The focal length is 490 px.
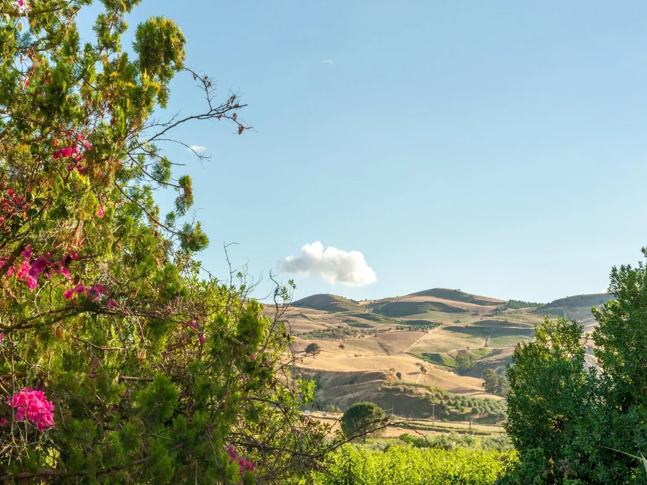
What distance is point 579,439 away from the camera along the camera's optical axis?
559 cm

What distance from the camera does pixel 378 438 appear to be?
33.7 m

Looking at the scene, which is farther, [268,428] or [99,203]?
[268,428]

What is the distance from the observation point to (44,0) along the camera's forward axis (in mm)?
3749

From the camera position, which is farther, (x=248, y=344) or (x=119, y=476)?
(x=248, y=344)

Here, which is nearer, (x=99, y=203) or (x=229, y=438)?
(x=99, y=203)

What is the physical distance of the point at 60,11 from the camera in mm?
3805

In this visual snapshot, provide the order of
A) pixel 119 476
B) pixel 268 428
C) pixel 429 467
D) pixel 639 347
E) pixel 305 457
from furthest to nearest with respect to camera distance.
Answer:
pixel 429 467
pixel 639 347
pixel 268 428
pixel 305 457
pixel 119 476

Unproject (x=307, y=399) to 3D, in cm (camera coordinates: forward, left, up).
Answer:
(523, 18, -166)

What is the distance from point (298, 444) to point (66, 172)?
2914mm

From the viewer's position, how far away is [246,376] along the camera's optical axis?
3.46m

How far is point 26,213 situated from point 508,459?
7.97 m

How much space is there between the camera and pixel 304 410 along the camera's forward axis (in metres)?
6.16

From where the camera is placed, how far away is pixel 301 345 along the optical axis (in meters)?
66.4

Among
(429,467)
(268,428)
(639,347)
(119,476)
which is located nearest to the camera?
(119,476)

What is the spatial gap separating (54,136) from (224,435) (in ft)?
7.13

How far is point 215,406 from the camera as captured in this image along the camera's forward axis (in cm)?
322

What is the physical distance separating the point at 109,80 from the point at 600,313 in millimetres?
7693

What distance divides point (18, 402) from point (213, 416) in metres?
1.13

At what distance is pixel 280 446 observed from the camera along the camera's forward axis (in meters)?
4.47

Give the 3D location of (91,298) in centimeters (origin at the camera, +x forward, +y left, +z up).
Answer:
(310, 148, -36)

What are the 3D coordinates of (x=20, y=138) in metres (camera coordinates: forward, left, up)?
(3.11, 1.95, 0.67)

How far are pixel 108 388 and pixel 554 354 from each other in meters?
6.04
